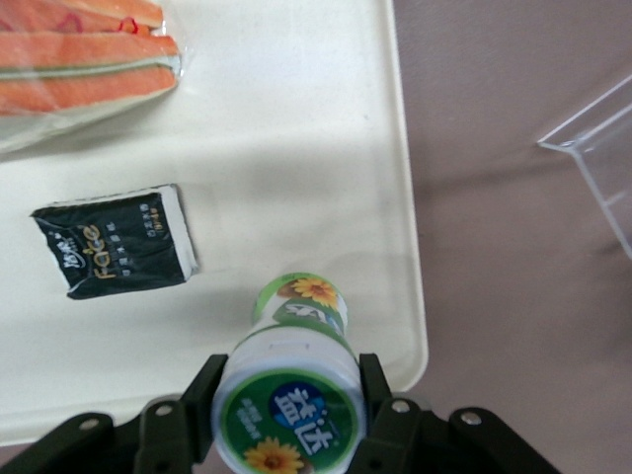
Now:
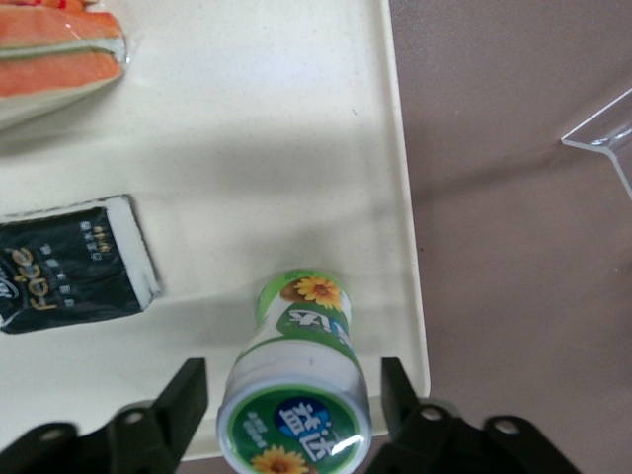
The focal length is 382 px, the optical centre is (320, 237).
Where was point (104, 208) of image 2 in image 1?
[159, 194]
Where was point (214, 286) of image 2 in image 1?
[243, 265]
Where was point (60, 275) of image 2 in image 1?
[120, 248]
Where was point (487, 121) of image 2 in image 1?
[476, 127]
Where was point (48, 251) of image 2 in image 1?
[113, 228]
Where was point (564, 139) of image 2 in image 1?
[540, 142]
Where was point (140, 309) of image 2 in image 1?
[184, 280]
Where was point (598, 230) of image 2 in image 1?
[573, 220]
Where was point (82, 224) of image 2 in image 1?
[141, 206]
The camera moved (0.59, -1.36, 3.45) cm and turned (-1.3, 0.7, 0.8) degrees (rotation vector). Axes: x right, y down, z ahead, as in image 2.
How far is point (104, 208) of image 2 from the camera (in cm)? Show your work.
In image 1: (159, 194)
Lens distortion: small
Corrected for the turn = (159, 194) rotated by (1.3, -0.7, -0.8) degrees = (152, 187)
Parallax in x = 152 − 104 = 48 px
Pixels from centre = 152 − 320 = -168 px
Depth = (focal length × move right − pixels from centre × move ahead) / parallax = (382 × 0.59 − (-168) × 3.45) / 48 = (225.38 − (-579.6)) / 48 = 804.98 / 48 = 16.8 cm
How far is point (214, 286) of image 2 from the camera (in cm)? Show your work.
In image 1: (243, 265)
Lens distortion: small
Corrected for the turn = (243, 265) rotated by (1.3, -0.7, -0.8) degrees = (239, 257)
Parallax in y = 257 − 286 = -29 px
Pixels from centre = 257 − 237 = 20 px
Depth = (focal length × move down − pixels from centre × move ahead) / parallax = (382 × (-1.36) − 20 × 3.45) / (-29) = (-519.52 − 69) / (-29) = -588.52 / (-29) = 20.3 cm
